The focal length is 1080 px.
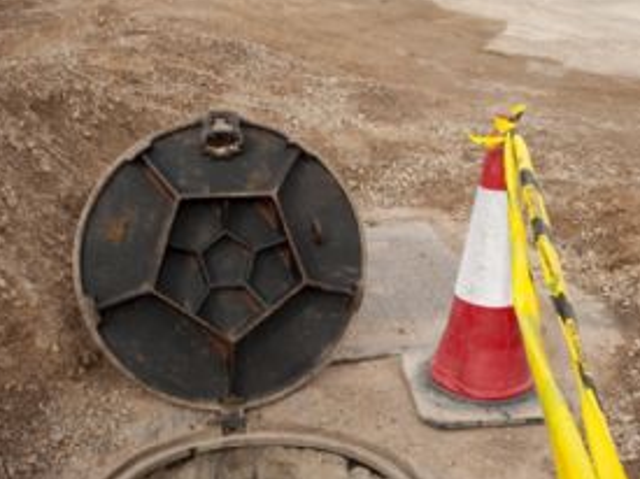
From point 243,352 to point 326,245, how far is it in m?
0.51

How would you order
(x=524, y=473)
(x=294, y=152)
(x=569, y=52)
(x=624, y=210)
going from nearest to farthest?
(x=524, y=473), (x=294, y=152), (x=624, y=210), (x=569, y=52)

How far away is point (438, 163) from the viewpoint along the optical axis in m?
6.33

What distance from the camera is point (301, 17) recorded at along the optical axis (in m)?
10.8

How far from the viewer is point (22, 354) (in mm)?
3993

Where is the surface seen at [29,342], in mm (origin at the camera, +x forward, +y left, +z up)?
(4019, 1064, -376)

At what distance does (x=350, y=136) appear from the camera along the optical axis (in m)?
6.67

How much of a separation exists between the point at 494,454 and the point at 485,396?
0.27m

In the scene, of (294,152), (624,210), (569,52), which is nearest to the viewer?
(294,152)

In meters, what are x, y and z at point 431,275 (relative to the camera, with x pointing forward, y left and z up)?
(4.88, -0.51, -0.16)

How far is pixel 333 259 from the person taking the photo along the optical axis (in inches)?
160

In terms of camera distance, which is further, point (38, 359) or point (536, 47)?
point (536, 47)

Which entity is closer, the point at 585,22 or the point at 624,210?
the point at 624,210

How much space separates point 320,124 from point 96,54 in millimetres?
1836

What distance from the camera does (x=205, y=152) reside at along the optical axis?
400 centimetres

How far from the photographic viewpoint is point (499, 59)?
9.47 metres

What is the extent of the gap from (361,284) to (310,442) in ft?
2.05

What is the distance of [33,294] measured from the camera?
413 cm

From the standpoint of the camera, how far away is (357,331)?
172 inches

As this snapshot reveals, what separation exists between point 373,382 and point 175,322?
2.52 feet

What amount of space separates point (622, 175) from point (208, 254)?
125 inches

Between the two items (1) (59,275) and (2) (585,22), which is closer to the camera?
(1) (59,275)

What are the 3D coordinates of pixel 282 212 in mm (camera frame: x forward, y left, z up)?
(3998, 137, 101)
